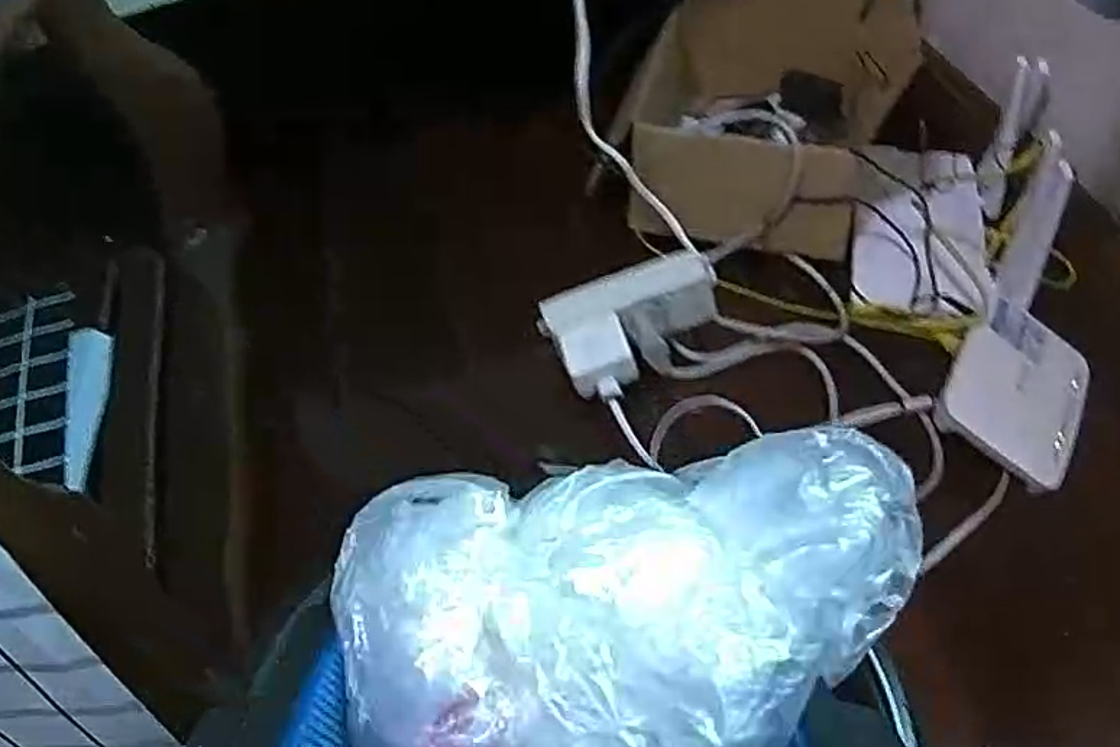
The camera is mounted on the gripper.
Question: To put the cardboard box at (764, 84) dead centre, is aiming the camera a bit more to the left the correct fix?
(A) yes
(B) no
Answer: B

Question: After a horizontal flip of the image, would the router at (1017, 388) sit on the left side of the power strip at (627, 316)?
(A) yes
(B) no
Answer: A

Question: An instruction says 'move ___ from the router at (1017, 388) to reach the power strip at (627, 316)' in the camera's view. Which word would make it wrong, right or left?
(A) right
(B) left
Answer: A

Question: Sorting the image centre and the cardboard box at (764, 84) by x ascending, which comes first, the centre or the object?
(A) the centre
(B) the object
Answer: A

